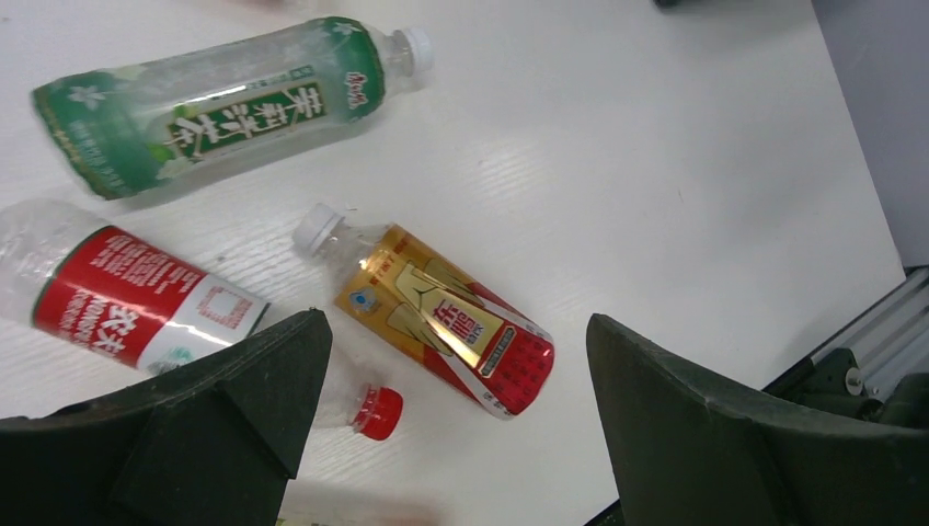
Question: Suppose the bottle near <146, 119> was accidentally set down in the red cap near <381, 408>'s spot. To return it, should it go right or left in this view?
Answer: left

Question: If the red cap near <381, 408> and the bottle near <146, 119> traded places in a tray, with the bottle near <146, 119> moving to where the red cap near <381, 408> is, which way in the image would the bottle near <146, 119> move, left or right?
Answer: right

